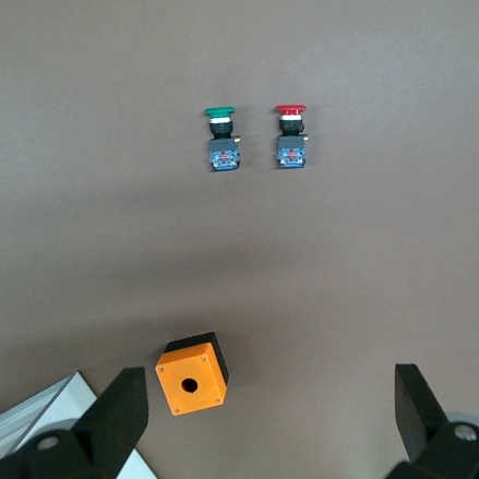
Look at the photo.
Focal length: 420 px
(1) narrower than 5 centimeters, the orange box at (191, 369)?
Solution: No
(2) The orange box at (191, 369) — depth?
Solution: 55.6 centimeters
